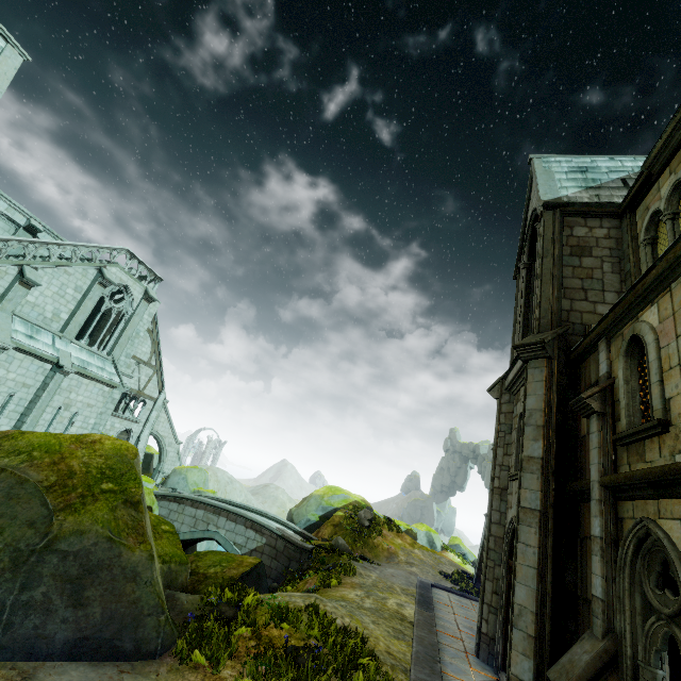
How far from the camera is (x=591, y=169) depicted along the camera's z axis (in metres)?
14.0

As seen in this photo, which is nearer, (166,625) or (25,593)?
(25,593)

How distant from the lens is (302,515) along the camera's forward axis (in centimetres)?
2586

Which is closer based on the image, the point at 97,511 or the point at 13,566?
the point at 13,566

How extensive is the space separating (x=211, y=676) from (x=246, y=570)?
15.9ft

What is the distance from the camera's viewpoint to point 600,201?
472 inches

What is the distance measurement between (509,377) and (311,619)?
32.4 ft

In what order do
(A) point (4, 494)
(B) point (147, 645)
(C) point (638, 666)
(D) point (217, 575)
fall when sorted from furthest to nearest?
1. (D) point (217, 575)
2. (A) point (4, 494)
3. (B) point (147, 645)
4. (C) point (638, 666)

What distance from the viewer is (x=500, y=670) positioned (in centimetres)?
909

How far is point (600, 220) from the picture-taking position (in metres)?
11.4

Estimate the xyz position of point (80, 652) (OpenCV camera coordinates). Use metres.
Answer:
(-4.52, 5.42, 5.91)

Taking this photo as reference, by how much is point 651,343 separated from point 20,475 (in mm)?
12919

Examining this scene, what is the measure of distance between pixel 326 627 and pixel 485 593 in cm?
544

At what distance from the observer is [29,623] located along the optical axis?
18.8 feet

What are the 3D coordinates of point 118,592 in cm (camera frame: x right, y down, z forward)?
(-435, 493, 668)

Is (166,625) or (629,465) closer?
(629,465)

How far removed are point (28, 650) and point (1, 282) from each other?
17024 mm

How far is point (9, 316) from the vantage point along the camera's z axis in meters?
16.2

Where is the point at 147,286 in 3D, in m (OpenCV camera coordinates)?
(-13.25, -3.69, 23.36)

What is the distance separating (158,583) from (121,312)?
2265cm

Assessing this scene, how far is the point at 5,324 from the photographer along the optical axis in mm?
15797

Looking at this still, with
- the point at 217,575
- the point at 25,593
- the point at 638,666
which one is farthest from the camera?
the point at 217,575

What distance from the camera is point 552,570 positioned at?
24.7 ft
